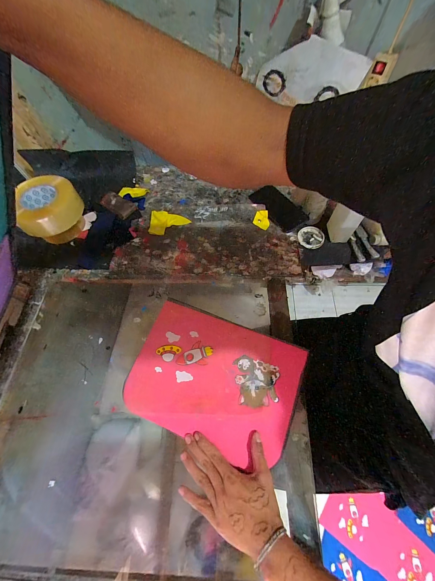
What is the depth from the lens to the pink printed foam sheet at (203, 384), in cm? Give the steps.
Edge pixels: (134, 360), (292, 419)
Physical size across the view ≈ 31.5 cm
Size in the image = √((292 - 134)² + (419 - 360)²) = 169 px
Focal length ≈ 220 px
Distance = focal length · physical size / size in the image = 220 · 31.5 / 169 = 41.0 cm
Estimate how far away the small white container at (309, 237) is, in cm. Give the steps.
Edge pixels: (297, 237), (324, 237)
Physical size across the view ≈ 11.2 cm
Size in the image = 324 - 297 = 27 px
Distance = focal length · physical size / size in the image = 220 · 11.2 / 27 = 91.3 cm
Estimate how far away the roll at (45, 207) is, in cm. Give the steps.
Edge pixels: (15, 207), (84, 207)
Physical size across the view ≈ 16.2 cm
Size in the image = 84 - 15 = 69 px
Distance = focal length · physical size / size in the image = 220 · 16.2 / 69 = 51.7 cm
